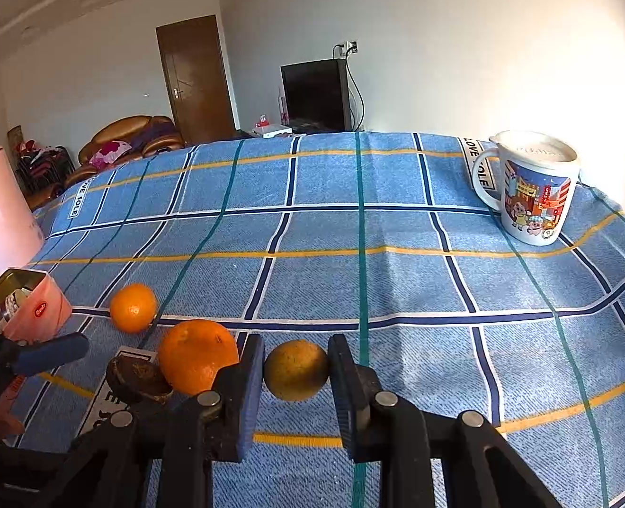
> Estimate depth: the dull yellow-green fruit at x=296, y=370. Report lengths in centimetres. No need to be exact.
10
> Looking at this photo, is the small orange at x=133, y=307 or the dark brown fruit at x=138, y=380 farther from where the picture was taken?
small orange
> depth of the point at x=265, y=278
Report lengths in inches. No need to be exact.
9
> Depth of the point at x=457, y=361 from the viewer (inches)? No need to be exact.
6
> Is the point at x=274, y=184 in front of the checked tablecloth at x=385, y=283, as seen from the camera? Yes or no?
No.
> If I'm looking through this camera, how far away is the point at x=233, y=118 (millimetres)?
4032
